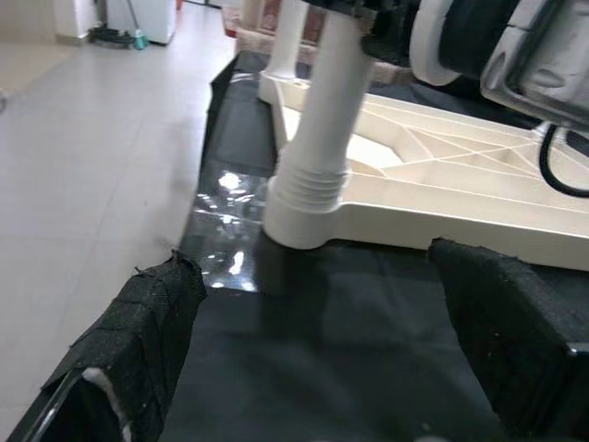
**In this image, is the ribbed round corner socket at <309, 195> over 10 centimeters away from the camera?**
Yes.

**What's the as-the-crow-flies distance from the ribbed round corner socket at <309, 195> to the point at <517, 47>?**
14.1 centimeters.

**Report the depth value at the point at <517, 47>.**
13.7 centimeters.

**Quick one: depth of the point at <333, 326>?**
21.5 centimeters.

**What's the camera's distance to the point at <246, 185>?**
32.7 centimeters.

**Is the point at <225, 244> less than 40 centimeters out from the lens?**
Yes.

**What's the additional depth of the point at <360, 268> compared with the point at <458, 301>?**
17.7 centimeters.

